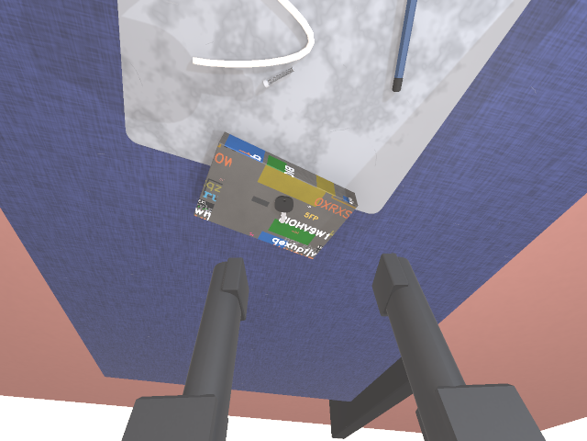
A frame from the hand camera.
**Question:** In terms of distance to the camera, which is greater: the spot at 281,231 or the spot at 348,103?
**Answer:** the spot at 281,231

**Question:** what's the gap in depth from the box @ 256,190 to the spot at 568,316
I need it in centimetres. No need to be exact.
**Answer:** 158 cm

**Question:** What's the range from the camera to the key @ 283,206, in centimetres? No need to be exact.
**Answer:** 36 cm

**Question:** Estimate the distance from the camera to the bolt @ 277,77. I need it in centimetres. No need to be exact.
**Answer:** 29 cm

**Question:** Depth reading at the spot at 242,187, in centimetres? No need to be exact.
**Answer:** 35 cm

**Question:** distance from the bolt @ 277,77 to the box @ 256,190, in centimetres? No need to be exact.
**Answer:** 13 cm

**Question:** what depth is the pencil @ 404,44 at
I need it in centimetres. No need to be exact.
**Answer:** 26 cm

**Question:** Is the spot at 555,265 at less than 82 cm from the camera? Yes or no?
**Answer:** no

